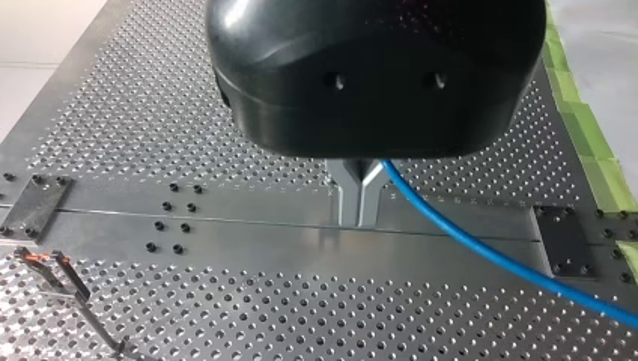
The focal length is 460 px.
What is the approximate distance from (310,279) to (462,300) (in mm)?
163

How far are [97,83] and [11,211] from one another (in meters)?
0.257

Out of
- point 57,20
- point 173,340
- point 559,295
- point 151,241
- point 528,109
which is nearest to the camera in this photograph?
point 173,340

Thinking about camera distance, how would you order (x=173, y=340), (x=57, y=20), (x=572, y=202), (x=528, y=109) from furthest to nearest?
(x=57, y=20) > (x=528, y=109) > (x=572, y=202) > (x=173, y=340)

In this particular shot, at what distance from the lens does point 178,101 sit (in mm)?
688

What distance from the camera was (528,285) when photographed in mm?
498

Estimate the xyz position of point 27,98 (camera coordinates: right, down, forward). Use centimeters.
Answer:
(-114.7, -37.3, 177.3)

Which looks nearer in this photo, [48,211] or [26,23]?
[48,211]

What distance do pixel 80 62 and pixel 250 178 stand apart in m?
0.390

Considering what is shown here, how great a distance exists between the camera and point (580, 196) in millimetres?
580

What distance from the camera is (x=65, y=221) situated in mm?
541

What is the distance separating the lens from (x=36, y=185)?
22.43 inches

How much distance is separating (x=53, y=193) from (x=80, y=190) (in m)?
0.030

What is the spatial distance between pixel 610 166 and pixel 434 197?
0.822 ft

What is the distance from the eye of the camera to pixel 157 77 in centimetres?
72.5

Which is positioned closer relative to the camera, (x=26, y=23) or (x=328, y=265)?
(x=328, y=265)

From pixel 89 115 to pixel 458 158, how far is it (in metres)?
0.527

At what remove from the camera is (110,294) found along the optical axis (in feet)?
1.583

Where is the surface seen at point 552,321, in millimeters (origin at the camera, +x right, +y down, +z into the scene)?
(235, 130, 471)

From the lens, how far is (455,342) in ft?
1.494

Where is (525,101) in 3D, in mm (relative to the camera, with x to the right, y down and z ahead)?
(309, -143, 703)

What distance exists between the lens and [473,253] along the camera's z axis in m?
0.524

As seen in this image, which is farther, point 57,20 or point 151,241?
point 57,20
